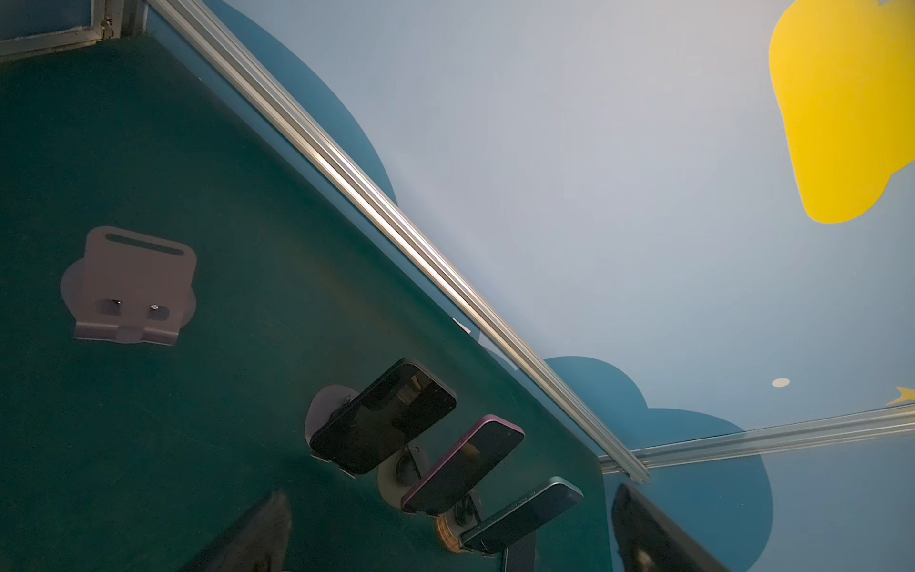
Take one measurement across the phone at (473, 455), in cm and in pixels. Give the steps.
True span ≈ 14.6 cm
Edge pixels: (414, 512), (509, 422)
Span in pixels = √((509 − 414)² + (512 − 422)²) = 131 px
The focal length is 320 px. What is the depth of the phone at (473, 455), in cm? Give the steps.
Distance from the camera = focal length × true span / span in pixels = 320 × 14.6 / 131 = 35.7 cm
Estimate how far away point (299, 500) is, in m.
0.319
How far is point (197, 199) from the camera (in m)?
0.354
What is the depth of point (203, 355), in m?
0.306
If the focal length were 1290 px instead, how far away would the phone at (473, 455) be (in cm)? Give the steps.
Distance from the camera = focal length × true span / span in pixels = 1290 × 14.6 / 131 = 143.8 cm
